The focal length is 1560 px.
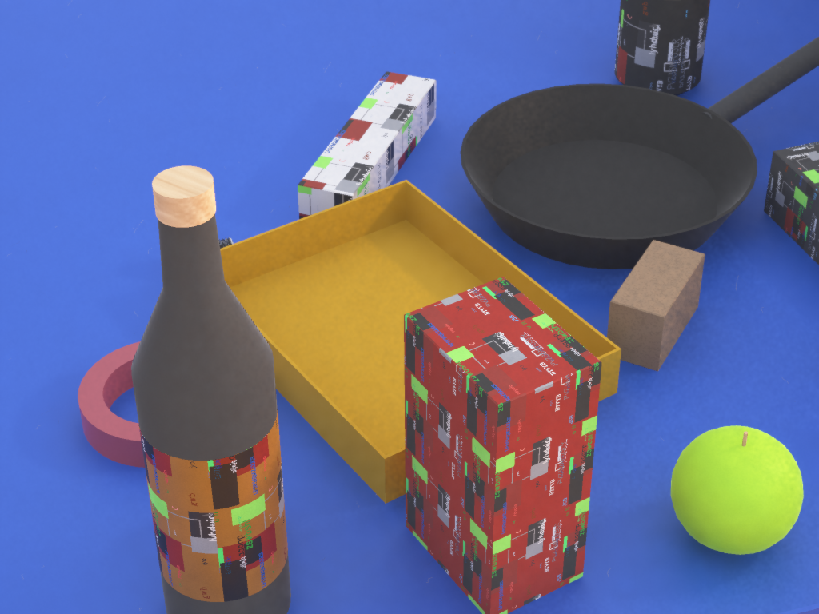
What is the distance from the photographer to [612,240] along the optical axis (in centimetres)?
117.9

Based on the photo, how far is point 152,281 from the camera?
3.984 feet

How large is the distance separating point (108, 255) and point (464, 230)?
0.28 meters

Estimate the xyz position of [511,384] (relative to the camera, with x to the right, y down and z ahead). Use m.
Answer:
(0.055, 0.042, 0.847)

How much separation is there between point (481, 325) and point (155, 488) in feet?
0.67

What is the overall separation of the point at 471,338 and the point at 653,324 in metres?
0.26

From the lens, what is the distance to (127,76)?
1476 mm

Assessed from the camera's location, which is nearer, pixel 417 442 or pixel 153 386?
pixel 153 386

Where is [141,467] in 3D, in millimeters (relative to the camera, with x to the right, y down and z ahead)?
(-179, 107, 1046)

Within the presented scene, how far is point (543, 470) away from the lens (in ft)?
2.90

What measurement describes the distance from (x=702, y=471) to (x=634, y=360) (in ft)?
0.63

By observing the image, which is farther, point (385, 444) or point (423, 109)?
point (423, 109)

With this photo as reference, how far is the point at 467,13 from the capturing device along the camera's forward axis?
1576mm

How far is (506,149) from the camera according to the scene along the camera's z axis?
1340 millimetres

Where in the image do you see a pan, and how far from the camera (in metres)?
(617, 165), 1.338 metres

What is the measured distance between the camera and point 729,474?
3.078ft

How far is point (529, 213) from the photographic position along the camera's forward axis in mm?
1281

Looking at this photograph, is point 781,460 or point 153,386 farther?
point 781,460
